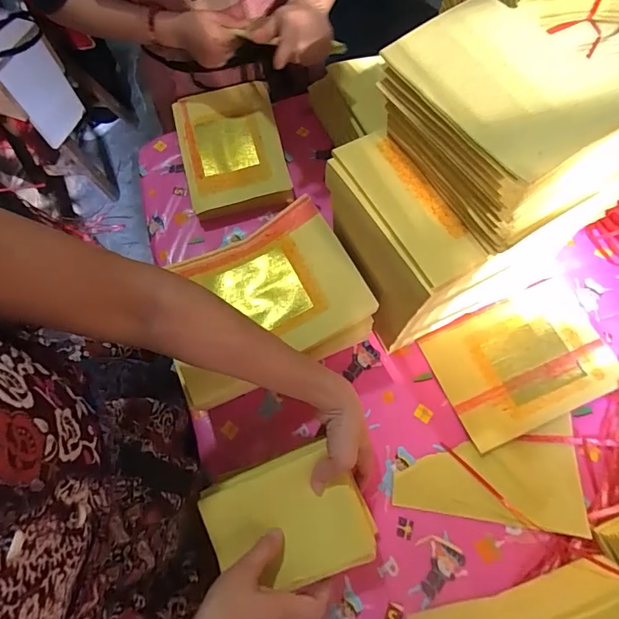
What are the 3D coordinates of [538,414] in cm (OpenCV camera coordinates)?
(29.3, 12.6, 61.2)

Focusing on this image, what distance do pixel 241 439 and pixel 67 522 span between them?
339 millimetres

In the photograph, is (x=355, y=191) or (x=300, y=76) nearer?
(x=355, y=191)

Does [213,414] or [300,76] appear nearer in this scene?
[213,414]

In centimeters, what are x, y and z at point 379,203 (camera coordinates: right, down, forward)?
(6.3, -10.0, 39.4)

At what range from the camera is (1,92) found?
1052 millimetres

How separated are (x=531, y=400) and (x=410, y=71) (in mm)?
470

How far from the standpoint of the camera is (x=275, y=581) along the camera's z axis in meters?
0.501

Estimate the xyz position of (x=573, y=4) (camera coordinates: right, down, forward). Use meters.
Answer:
(0.284, -0.331, 0.443)

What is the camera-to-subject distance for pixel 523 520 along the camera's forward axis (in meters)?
0.581

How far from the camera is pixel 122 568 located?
41.3 cm

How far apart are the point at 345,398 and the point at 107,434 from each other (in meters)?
0.233

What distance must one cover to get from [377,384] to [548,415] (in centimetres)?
21.8

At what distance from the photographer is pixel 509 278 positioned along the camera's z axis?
26.05 inches

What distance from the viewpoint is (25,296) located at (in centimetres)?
26.3

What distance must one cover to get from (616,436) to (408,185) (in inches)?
17.72

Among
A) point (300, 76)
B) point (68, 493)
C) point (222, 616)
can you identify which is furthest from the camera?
point (300, 76)

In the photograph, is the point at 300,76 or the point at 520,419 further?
the point at 300,76

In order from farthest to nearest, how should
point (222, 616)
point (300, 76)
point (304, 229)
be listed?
point (300, 76), point (304, 229), point (222, 616)

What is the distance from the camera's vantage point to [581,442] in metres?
0.600

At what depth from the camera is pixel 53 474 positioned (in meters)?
0.264

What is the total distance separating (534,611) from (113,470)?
42.3 centimetres

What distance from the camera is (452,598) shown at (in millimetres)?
563
